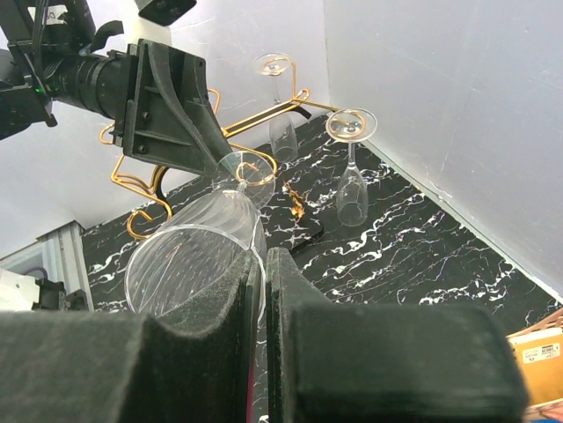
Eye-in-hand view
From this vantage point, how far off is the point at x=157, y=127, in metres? 0.305m
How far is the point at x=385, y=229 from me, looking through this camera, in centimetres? 69.5cm
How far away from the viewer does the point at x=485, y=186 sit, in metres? 0.622m
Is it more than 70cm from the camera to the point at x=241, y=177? no
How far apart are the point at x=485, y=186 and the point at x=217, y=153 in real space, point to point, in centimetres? 52.0cm
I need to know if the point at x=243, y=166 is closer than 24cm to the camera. no
